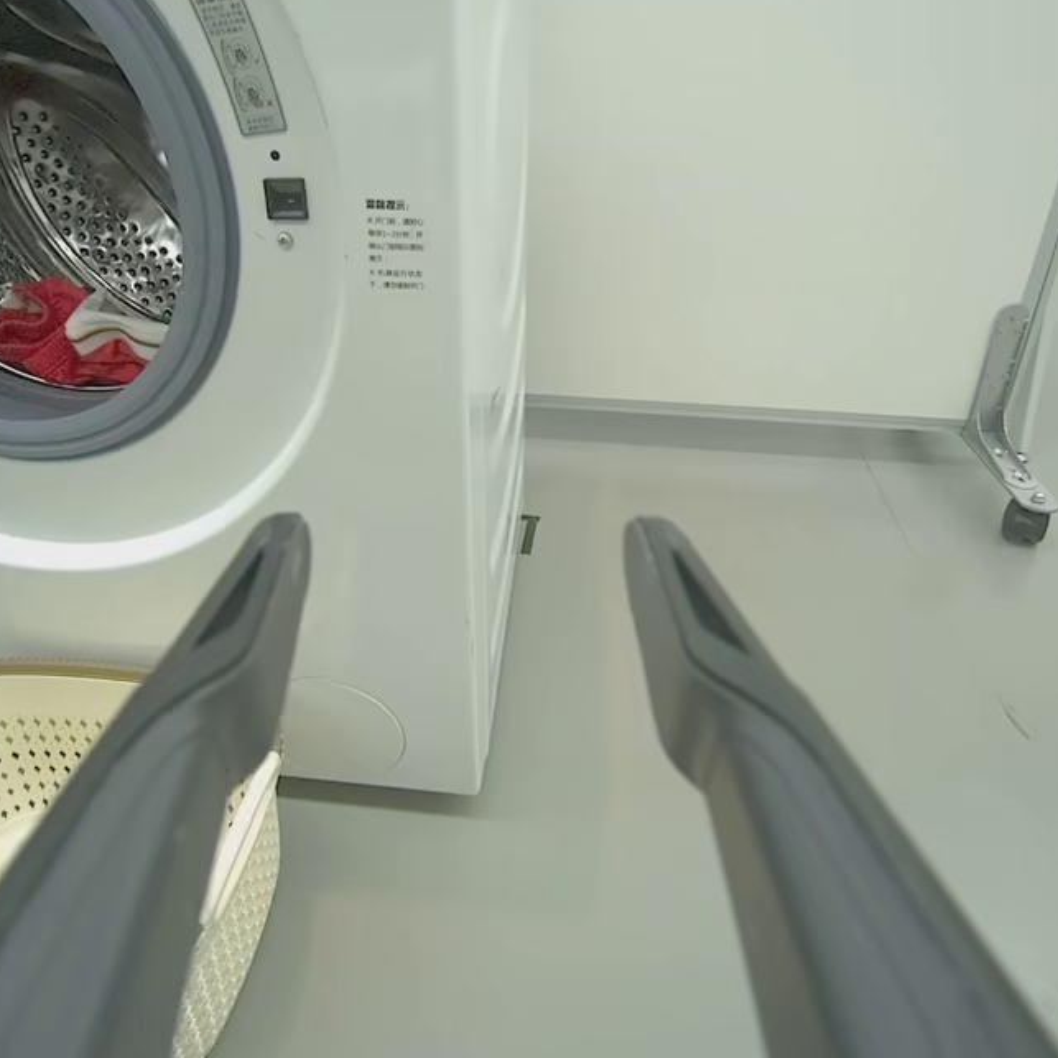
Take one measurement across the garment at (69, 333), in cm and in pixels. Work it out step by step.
True span ≈ 6.6 cm
Edge pixels: (48, 381), (88, 292)
Apparent span = √((88 - 48)² + (381 - 292)²) = 98 px
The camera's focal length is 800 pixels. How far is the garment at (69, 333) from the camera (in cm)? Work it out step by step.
Distance from the camera = focal length · true span / apparent span = 800 · 6.6 / 98 = 53.9 cm
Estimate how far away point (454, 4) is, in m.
0.34
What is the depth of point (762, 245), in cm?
90.3
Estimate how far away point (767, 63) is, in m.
0.80
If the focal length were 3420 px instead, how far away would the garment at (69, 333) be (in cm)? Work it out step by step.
Distance from the camera = focal length · true span / apparent span = 3420 · 6.6 / 98 = 230.3 cm
